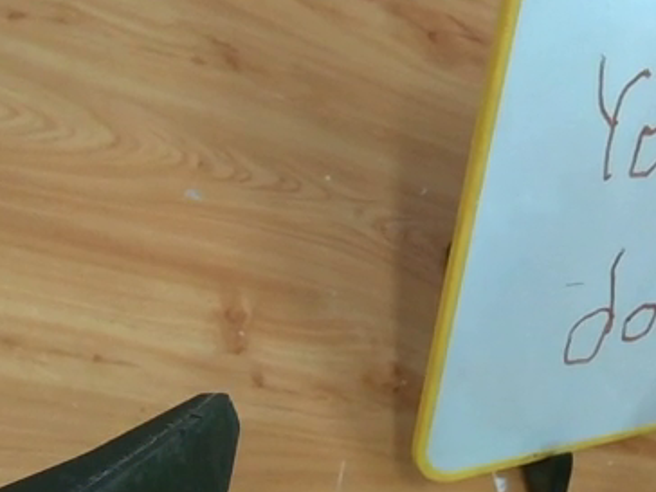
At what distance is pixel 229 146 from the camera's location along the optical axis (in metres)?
0.471

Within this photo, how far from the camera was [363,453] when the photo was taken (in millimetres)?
401

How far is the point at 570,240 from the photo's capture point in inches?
13.41

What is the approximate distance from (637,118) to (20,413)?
29.9cm

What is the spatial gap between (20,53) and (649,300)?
0.357m

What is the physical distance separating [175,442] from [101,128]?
0.352 metres

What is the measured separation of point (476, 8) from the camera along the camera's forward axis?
2.005ft

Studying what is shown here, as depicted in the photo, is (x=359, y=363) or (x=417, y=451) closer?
(x=417, y=451)

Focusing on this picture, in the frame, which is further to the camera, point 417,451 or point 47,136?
point 47,136

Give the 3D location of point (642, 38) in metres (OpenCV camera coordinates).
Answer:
(0.128, -0.085, 0.309)

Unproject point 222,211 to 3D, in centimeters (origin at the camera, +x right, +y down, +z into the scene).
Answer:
(-5.6, -1.8, 44.8)

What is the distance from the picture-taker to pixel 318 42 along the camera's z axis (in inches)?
21.12

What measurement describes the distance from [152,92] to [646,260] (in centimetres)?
28.8

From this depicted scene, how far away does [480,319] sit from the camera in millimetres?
339

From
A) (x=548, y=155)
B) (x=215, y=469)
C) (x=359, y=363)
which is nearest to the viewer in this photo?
(x=215, y=469)

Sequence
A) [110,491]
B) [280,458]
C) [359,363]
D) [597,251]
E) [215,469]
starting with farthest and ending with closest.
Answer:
1. [359,363]
2. [280,458]
3. [597,251]
4. [215,469]
5. [110,491]

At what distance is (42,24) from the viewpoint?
471 mm

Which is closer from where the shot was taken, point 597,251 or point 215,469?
point 215,469

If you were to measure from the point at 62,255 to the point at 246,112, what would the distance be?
0.142 meters

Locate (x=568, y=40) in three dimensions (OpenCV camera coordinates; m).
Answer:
(0.093, -0.079, 0.297)

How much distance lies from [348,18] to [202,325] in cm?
25.7

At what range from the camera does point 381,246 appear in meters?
0.470

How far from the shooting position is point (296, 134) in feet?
1.612
